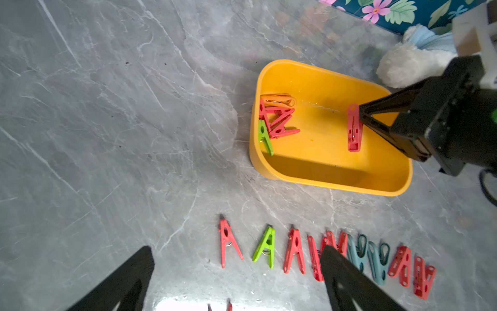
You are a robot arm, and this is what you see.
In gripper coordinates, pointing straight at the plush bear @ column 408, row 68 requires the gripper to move up.
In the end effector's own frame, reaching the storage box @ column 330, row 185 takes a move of 112 mm to the right, 41 mm down and 115 mm forward.
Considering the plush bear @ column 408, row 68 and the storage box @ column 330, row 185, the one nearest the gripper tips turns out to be the storage box.
